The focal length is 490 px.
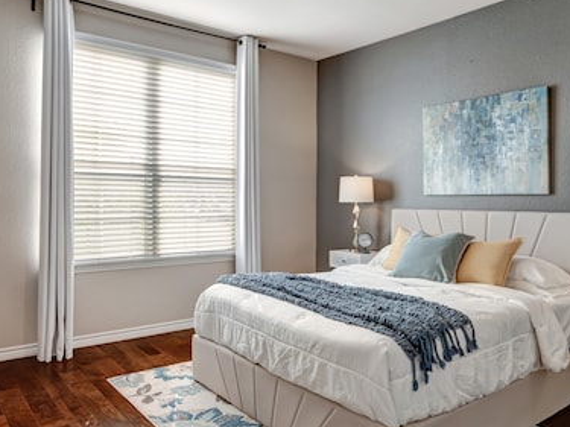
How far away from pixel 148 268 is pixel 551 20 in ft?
12.4

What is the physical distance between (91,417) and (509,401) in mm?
2229

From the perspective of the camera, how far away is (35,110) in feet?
12.0

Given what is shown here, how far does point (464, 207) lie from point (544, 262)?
0.89 meters

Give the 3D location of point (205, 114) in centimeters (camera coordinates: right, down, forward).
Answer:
(-78, -97, 469)

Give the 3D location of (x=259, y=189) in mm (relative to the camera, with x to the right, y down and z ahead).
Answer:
(-271, -257, 4975)

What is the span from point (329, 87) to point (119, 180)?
101 inches

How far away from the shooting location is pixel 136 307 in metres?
4.29

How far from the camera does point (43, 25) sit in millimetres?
3629

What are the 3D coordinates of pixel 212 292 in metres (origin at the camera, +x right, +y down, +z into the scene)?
(-0.48, 0.50, 3.19)

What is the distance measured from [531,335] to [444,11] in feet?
8.84

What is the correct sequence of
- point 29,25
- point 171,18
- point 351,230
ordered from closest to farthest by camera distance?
point 29,25
point 171,18
point 351,230

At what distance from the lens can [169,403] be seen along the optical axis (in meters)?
2.99

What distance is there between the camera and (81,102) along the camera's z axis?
391 centimetres

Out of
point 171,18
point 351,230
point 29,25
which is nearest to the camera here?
point 29,25

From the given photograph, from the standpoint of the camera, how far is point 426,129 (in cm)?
443

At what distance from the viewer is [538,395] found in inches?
110

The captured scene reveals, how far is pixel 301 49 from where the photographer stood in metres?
5.14

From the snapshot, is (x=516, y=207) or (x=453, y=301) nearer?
(x=453, y=301)

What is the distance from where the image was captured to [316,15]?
4149mm

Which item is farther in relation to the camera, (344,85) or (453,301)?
(344,85)

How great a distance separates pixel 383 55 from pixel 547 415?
336cm

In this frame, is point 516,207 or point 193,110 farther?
point 193,110
